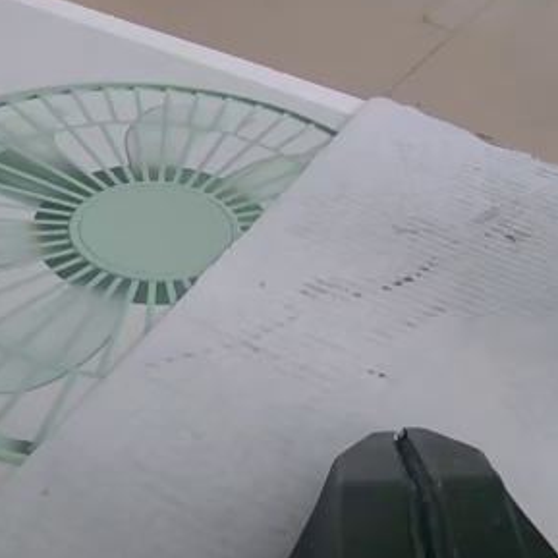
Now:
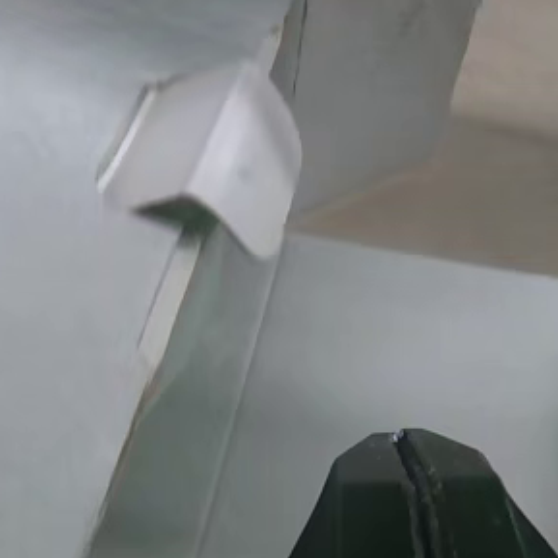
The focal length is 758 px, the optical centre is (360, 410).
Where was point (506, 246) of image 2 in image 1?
out of view
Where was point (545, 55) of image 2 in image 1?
out of view
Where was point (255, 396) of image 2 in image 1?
out of view
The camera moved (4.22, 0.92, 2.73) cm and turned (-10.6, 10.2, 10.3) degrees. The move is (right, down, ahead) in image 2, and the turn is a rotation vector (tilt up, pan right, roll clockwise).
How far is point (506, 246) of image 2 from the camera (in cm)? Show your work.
In image 1: out of view, so can't triangulate
Estimated depth ≈ 21.6 cm
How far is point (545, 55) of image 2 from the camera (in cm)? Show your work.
In image 1: out of view, so can't triangulate
Estimated depth ≈ 28.2 cm
